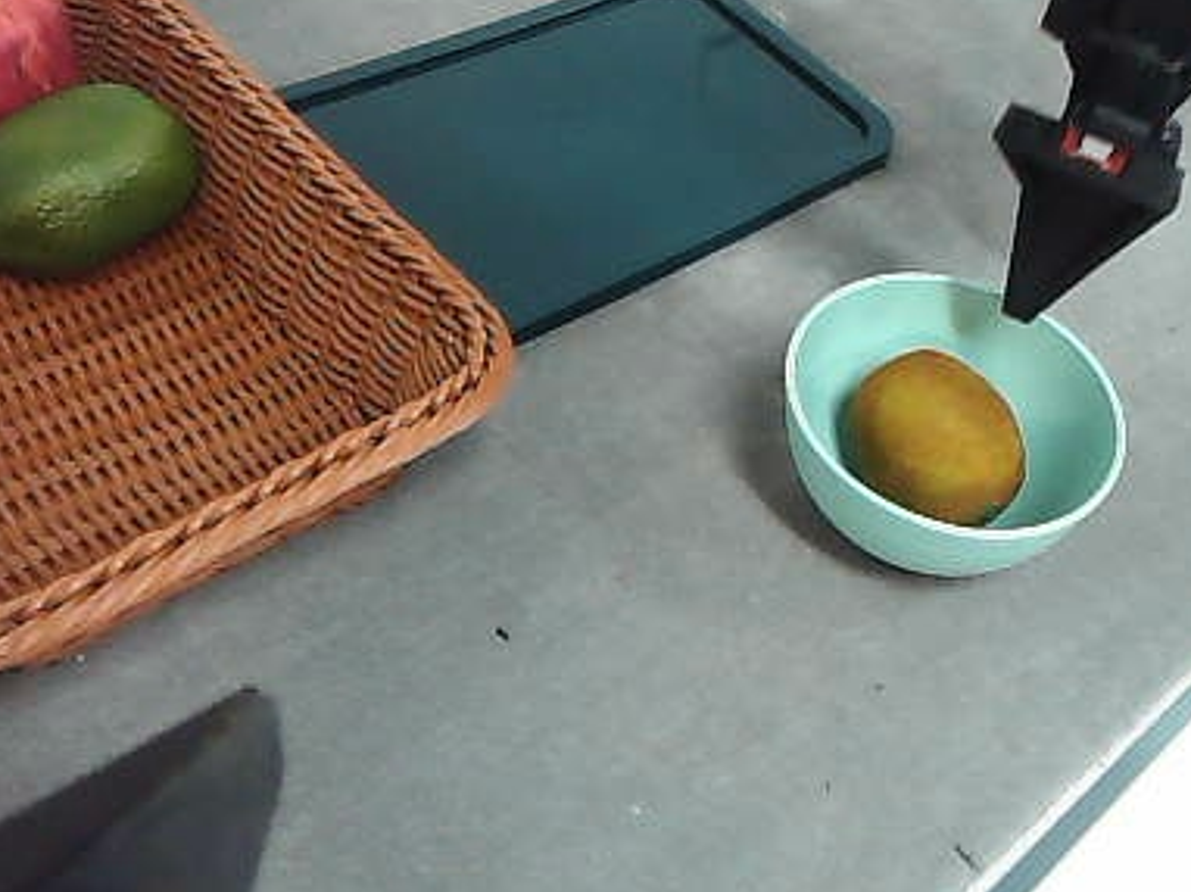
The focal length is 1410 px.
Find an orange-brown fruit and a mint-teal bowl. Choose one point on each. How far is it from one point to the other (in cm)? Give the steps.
Orange-brown fruit: pixel (940, 435), depth ≈ 48.3 cm
Mint-teal bowl: pixel (834, 447), depth ≈ 51.3 cm
Difference across the image ≈ 3.6 cm
Depth difference = 51.3 − 48.3 = 3.0 cm
Total distance = √(difference across the image² + depth difference²) = √(3.6² + 3.0²) = 4.7 cm
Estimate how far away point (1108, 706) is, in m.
0.475
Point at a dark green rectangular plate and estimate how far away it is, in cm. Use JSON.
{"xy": [584, 132], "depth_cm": 61.4}
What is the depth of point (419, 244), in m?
0.462
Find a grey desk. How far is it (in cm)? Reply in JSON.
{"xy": [634, 662], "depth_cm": 44.7}
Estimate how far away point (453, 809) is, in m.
0.403
